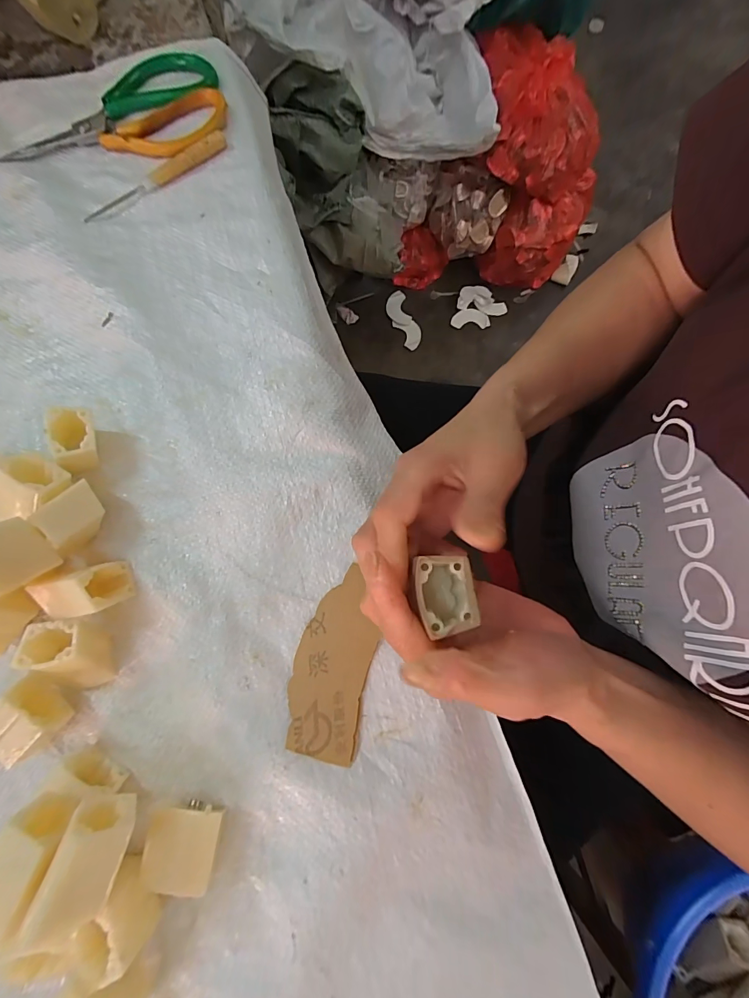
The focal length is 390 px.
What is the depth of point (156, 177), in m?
0.314
